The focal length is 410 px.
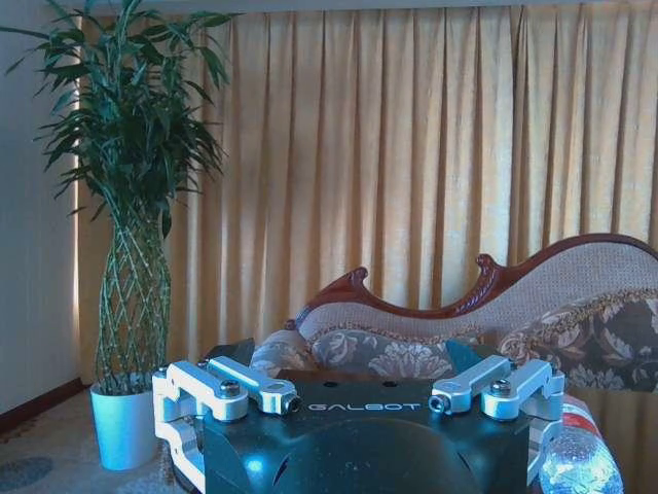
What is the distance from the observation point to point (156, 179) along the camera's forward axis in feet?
5.820

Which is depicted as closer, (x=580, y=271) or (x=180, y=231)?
(x=580, y=271)

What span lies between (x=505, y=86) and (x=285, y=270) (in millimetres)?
1644

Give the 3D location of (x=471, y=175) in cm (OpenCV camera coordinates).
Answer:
(79.9, -43.6, 230.7)

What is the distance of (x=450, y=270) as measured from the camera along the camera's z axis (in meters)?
2.346

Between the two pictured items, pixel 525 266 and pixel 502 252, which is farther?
pixel 502 252

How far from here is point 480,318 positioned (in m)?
1.783

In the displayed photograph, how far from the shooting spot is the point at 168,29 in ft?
6.210

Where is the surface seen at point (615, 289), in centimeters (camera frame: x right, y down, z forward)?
(113.5, 15.1, 160.6)

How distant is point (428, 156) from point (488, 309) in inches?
38.38

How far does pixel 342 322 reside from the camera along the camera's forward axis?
5.740 feet

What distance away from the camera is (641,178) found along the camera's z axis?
2244 mm

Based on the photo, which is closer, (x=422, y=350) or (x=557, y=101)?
(x=422, y=350)

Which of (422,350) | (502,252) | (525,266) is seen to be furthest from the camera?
(502,252)

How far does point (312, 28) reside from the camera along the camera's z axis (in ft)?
7.794

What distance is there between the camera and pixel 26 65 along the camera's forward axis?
6.981 feet

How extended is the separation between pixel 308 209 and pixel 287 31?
1.062 m

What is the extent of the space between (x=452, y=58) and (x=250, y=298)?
184.9 centimetres

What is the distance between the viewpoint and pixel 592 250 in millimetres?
1749

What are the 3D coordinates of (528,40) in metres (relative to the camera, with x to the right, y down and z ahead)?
(1.118, -1.194, 2.274)

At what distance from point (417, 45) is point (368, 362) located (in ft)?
5.964

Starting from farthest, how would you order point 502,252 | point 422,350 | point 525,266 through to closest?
point 502,252 > point 525,266 > point 422,350

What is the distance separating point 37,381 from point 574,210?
3.207 metres
